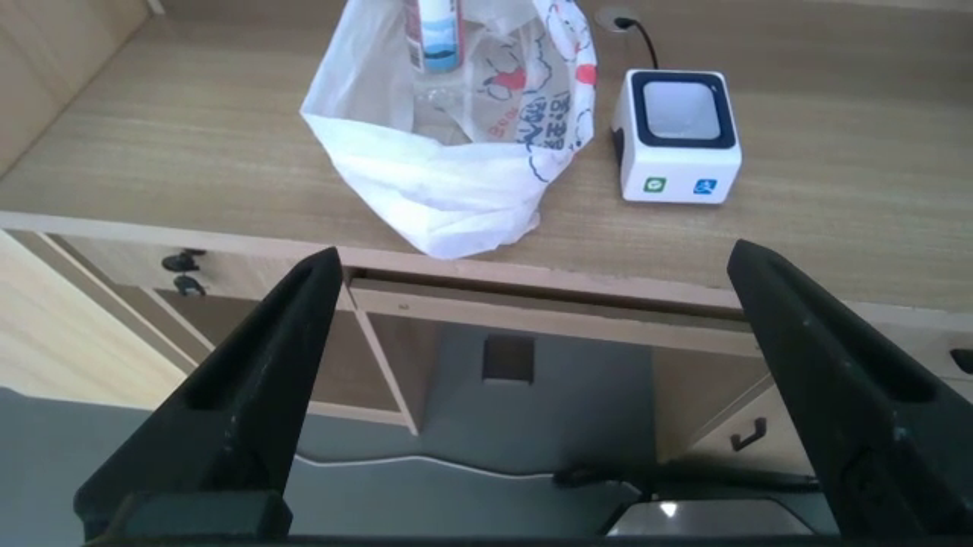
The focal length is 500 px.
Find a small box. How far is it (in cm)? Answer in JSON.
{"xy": [674, 128], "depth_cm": 44.0}
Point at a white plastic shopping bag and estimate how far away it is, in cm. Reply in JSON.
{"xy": [458, 192], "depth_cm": 40.1}
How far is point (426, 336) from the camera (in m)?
1.02
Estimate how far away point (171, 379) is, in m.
0.84
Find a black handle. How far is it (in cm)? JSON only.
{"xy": [738, 442], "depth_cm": 80.8}
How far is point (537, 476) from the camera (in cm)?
101.9
